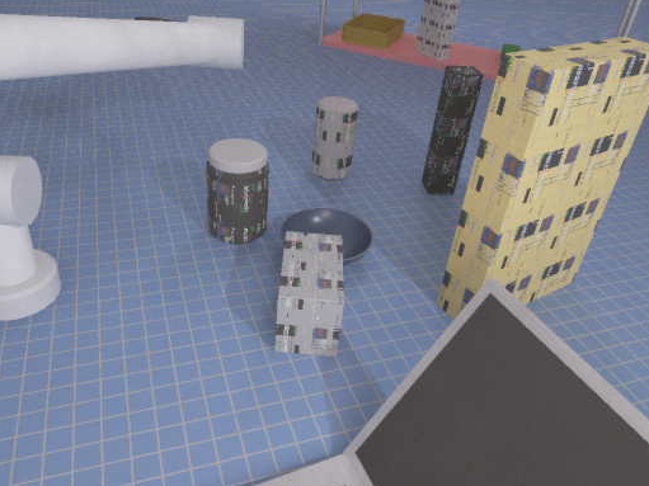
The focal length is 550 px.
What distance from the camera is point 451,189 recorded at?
88.7 centimetres

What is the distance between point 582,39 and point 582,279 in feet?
4.71

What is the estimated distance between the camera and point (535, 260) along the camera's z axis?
0.63 m

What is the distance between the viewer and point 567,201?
60.0 cm

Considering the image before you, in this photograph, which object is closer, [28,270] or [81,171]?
[28,270]

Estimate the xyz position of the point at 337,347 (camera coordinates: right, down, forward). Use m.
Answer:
(0.013, 0.107, 0.575)

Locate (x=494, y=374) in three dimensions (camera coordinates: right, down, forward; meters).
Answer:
(0.121, 0.094, 0.402)

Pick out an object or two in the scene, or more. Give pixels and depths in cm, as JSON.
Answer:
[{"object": "jar", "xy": [238, 190], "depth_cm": 67.6}, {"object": "box", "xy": [548, 165], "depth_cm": 53.9}]

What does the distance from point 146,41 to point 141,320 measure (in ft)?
1.01

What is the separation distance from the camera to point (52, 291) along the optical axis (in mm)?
600

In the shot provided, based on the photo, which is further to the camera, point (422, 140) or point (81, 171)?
point (422, 140)

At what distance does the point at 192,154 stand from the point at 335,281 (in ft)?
1.57

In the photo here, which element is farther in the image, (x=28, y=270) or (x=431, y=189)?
(x=431, y=189)

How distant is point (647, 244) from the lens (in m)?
0.82

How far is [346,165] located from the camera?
886 mm

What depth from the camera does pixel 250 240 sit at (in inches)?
28.62

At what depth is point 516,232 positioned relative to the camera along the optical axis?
0.57 m

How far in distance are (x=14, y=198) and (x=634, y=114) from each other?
2.067 ft
